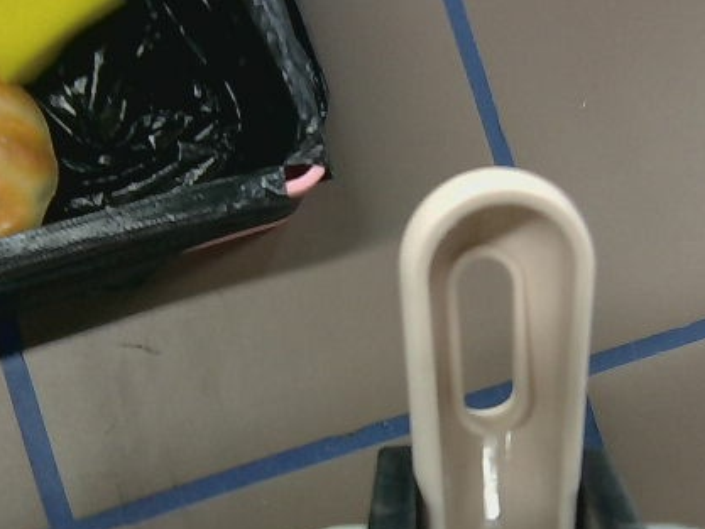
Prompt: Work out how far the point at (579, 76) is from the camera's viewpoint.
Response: ~39.6 cm.

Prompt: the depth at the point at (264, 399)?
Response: ~36.4 cm.

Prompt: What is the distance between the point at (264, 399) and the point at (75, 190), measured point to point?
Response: ~12.4 cm.

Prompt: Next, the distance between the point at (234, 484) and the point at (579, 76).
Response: ~25.9 cm.

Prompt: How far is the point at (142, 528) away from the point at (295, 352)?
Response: ~10.0 cm.

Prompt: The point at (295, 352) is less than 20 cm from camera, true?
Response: No.

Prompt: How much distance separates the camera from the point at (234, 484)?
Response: ~35.8 cm.

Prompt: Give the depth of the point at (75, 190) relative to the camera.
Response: ~36.2 cm.

